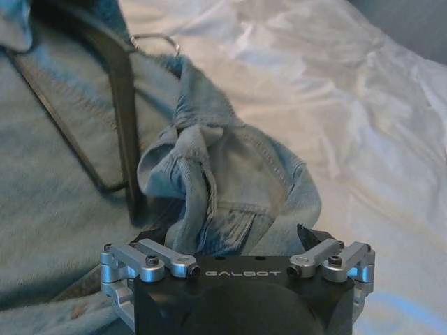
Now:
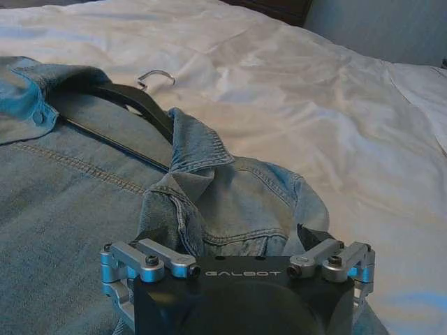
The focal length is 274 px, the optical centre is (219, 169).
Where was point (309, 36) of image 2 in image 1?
[347, 9]
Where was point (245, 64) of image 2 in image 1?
[272, 24]
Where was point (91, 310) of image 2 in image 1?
[59, 246]
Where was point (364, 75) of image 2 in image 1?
[392, 65]
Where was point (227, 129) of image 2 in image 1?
[236, 91]
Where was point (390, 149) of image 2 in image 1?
[396, 149]
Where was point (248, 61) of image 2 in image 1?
[275, 22]
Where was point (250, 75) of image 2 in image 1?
[274, 38]
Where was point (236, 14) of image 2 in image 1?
out of view
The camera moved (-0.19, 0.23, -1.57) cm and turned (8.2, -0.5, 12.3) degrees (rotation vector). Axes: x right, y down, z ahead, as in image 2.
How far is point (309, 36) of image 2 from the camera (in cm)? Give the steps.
In image 1: (347, 9)
Lens distortion: small
With the camera's turn undone = (347, 9) rotated by (-8.2, 0.5, -12.3) degrees = (310, 36)
Parallax in x = 310 - 309 = 1 px, too small to triangulate
Depth ~ 123.3 cm
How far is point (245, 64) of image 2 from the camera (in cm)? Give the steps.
In image 1: (272, 24)
Lens distortion: small
With the camera's turn undone = (272, 24) rotated by (-8.2, 0.5, -12.3) degrees = (245, 63)
Parallax in y = 63 - 64 = -1 px, too small to triangulate
Depth ~ 71.6 cm
